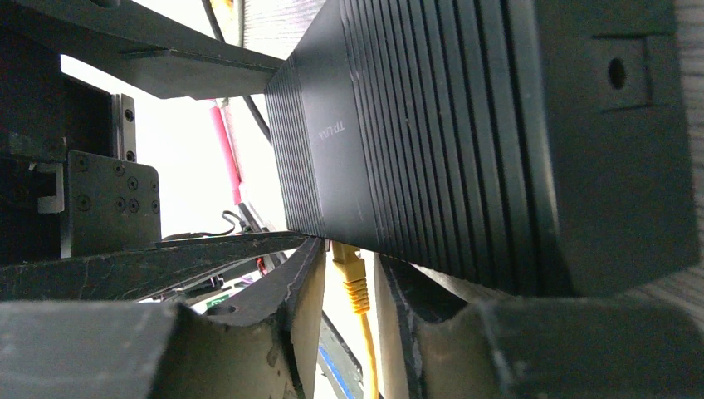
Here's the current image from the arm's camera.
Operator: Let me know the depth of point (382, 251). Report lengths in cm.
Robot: 9.4 centimeters
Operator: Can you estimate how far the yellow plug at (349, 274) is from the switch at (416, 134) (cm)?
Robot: 8.0 centimeters
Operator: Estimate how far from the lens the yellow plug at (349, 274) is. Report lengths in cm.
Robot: 13.6 centimeters
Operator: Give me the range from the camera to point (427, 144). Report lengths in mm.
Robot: 67 millimeters
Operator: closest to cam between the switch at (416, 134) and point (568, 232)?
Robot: Point (568, 232)
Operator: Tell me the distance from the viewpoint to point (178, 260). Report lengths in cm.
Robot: 12.6 centimeters
